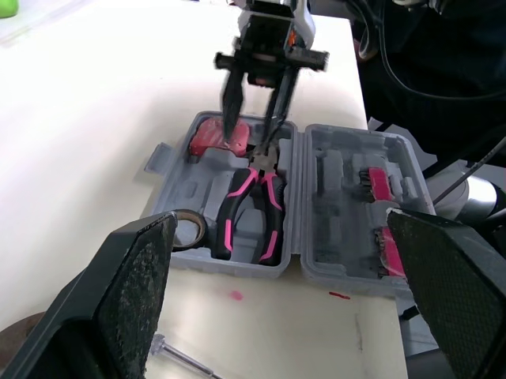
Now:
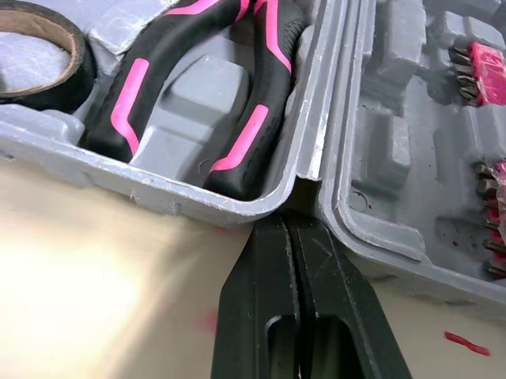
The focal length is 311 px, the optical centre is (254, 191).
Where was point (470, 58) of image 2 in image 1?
[369, 177]
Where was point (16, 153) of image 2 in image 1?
[191, 265]
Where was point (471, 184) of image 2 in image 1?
[372, 240]
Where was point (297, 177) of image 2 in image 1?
[291, 254]
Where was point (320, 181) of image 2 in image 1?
[300, 254]
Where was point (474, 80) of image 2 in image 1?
[370, 188]
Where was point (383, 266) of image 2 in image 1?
[328, 279]
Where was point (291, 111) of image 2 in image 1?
[285, 228]
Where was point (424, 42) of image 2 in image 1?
[342, 176]
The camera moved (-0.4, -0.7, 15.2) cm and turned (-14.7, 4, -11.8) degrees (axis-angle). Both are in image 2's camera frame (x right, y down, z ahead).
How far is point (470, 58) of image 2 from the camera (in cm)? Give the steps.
In image 1: (369, 177)
Lens distortion: small
Corrected for the turn = (369, 177) rotated by (14.7, -4, 11.8) degrees = (357, 119)
Disparity in x = 357 - 470 = -113 px
Pixels from centre = 357 - 254 = 103 px
Depth = (focal length · move right - pixels from centre · move ahead) / disparity = (311 · (-0.4) - 103 · 15.2) / (-113) = (-124.4 - 1565.6) / (-113) = -1690 / (-113) = 15.0 cm
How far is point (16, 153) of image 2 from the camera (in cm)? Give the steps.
In image 1: (191, 265)
Lens distortion: small
Corrected for the turn = (191, 265) rotated by (14.7, -4, 11.8) degrees = (164, 168)
Disparity in x = 164 - 16 = 148 px
Pixels from centre = 164 - 254 = -90 px
Depth = (focal length · move right - pixels from centre · move ahead) / disparity = (311 · (-0.4) - (-90) · 15.2) / 148 = (-124.4 - (-1368)) / 148 = 1243.6 / 148 = 8.4 cm
